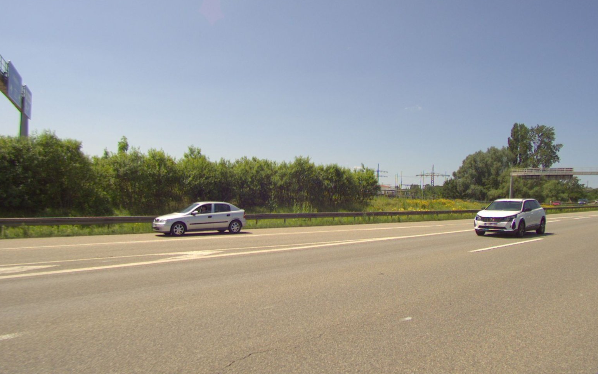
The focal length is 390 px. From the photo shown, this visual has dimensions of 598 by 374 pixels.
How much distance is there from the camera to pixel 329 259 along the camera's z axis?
31.6ft

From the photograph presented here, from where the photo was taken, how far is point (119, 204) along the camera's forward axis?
22746 millimetres

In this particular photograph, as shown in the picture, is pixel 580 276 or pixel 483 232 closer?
pixel 580 276

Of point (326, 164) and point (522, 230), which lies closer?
point (522, 230)

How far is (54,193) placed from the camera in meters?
21.7

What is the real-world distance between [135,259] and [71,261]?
142 cm

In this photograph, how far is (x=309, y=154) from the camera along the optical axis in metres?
30.1

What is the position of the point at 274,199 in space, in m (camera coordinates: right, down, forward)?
(-2.05, 1.00, 31.44)

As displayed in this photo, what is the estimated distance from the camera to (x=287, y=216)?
75.7 feet

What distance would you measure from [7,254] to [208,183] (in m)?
14.4

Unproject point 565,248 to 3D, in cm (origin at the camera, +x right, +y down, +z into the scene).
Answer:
(838, 187, 1244)

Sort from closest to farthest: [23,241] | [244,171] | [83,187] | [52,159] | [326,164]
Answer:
1. [23,241]
2. [52,159]
3. [83,187]
4. [244,171]
5. [326,164]

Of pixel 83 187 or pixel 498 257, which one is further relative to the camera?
pixel 83 187

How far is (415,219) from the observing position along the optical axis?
30029 millimetres

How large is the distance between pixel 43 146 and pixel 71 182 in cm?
311

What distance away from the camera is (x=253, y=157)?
105 feet

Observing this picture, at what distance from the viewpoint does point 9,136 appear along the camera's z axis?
67.3 ft

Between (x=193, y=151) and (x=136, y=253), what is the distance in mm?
18118

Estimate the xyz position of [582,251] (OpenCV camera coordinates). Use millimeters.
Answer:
(8425, 1848, 11761)

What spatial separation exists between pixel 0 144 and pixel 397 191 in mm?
35265

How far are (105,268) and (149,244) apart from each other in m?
4.47

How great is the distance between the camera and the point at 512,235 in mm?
17019

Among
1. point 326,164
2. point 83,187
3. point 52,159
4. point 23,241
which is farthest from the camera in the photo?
point 326,164
